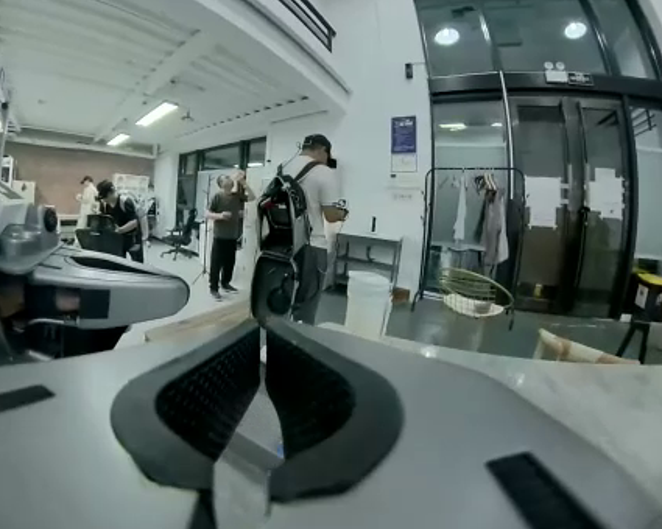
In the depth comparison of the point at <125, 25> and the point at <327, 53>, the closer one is the point at <125, 25>.
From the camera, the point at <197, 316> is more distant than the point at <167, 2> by 5.3 feet.
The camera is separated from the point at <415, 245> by 8.9 feet.
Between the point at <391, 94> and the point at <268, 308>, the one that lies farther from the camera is the point at <391, 94>.
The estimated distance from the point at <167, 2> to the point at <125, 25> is 2.4 feet.
